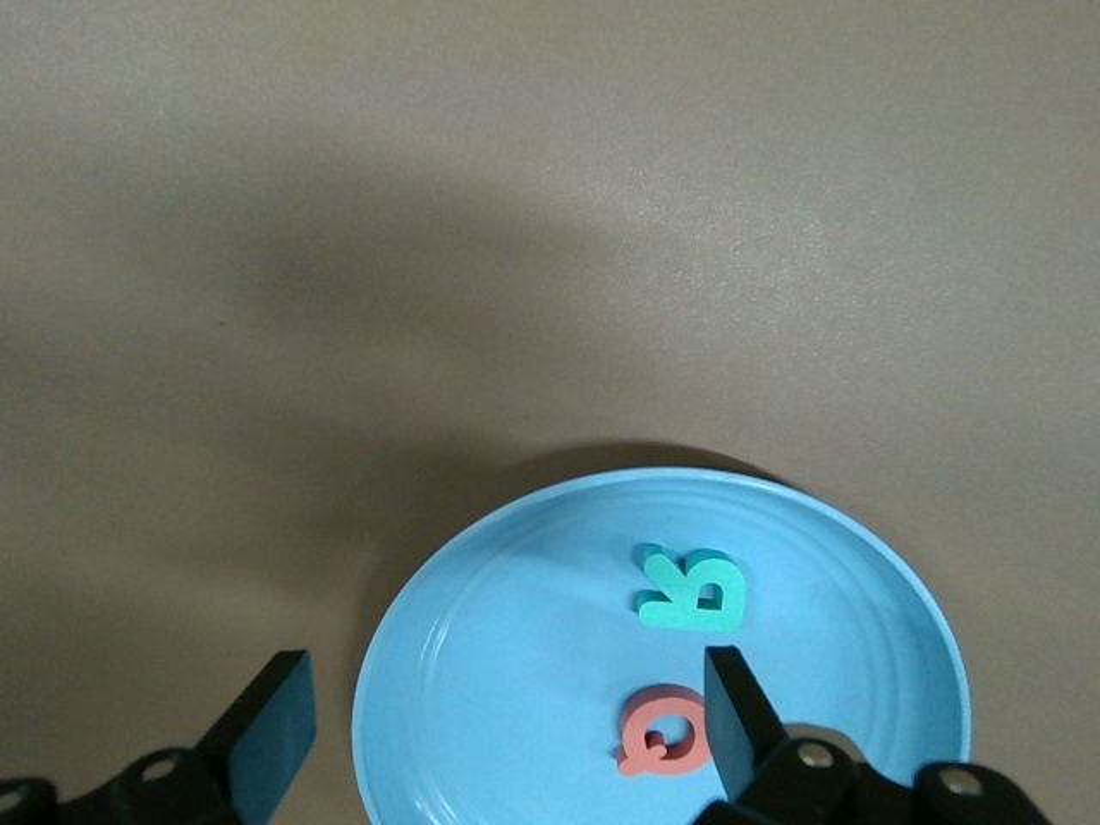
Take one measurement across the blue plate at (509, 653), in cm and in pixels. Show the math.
Real span ≈ 17.7 cm
Edges: (370, 646), (956, 646)
Apparent span = 956 - 370 = 586 px
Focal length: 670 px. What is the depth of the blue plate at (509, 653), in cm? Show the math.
Depth = focal length × real span / apparent span = 670 × 17.7 / 586 = 20.2 cm
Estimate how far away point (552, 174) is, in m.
0.193
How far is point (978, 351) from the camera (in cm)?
20.2
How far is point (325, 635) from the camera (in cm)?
23.0
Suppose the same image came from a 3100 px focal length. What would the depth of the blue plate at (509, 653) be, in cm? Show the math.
Depth = focal length × real span / apparent span = 3100 × 17.7 / 586 = 93.6 cm
